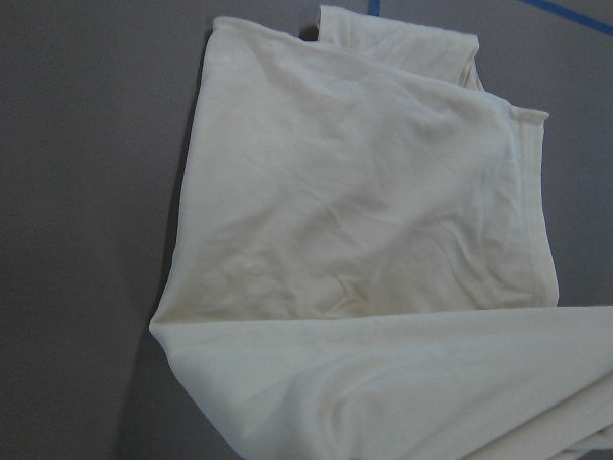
the camera and the spot at pixel [346, 32] less than 40 cm apart? True or false?
=> true
From this vantage point, how far off is the spot at pixel [509, 322], in cm?
=> about 26.5 cm
Please tell me the depth of the spot at pixel [369, 190] as seen from the camera. In cm, please.
=> about 32.4 cm
how far is the spot at pixel [346, 32] from the spot at pixel [509, 322] in real life
In cm, please.
=> about 22.1 cm
